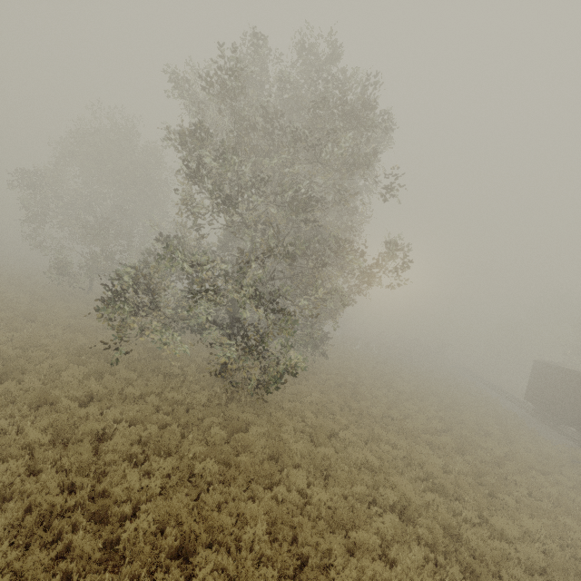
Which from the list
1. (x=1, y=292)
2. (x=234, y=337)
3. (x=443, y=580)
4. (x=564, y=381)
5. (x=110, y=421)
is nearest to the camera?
(x=443, y=580)

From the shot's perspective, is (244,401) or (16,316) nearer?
(244,401)

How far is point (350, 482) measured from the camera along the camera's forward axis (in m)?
8.63

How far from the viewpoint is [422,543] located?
673 centimetres

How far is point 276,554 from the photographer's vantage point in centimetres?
585

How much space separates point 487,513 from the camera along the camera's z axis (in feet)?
30.6

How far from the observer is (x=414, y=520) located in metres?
8.16

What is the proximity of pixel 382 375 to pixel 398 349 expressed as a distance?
20.3 metres

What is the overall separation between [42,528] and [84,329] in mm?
13587

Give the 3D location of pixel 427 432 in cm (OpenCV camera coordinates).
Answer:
(718, 747, 1527)

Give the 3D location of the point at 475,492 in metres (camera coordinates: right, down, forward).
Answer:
(6.53, 7.14, 10.27)

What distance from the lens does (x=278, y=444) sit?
10.1 m

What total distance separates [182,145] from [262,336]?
7385mm

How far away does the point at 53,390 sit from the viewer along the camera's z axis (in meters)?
9.45

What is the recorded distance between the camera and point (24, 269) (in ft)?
105

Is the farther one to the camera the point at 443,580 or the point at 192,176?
the point at 192,176

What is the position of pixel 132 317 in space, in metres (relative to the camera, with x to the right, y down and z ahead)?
(-5.89, 1.00, 10.80)

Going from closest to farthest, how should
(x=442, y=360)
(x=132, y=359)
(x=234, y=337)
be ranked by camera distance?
(x=234, y=337) → (x=132, y=359) → (x=442, y=360)

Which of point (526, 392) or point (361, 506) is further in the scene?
point (526, 392)
